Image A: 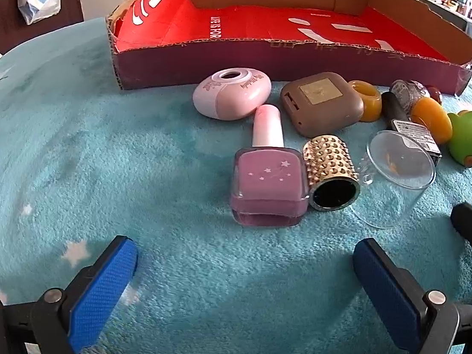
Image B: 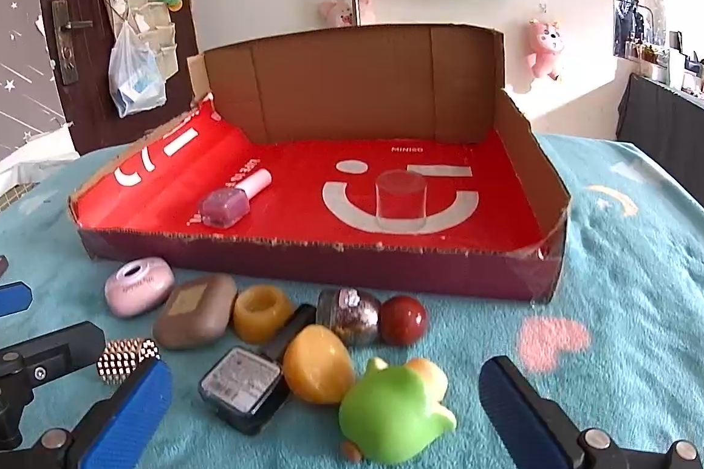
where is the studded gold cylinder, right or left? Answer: Left.
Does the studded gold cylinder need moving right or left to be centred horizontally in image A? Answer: Left.
